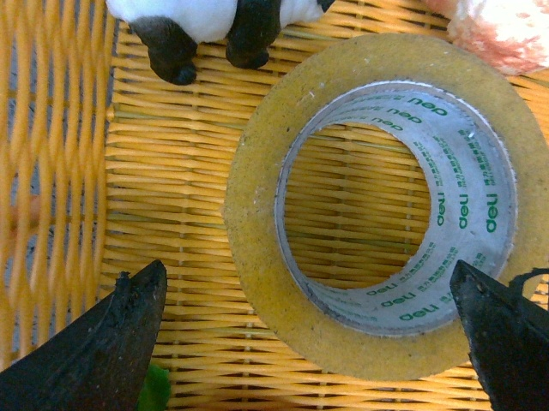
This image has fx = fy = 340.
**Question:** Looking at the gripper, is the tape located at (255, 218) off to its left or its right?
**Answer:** left

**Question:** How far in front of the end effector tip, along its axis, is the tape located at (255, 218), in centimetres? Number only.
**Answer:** 0.8

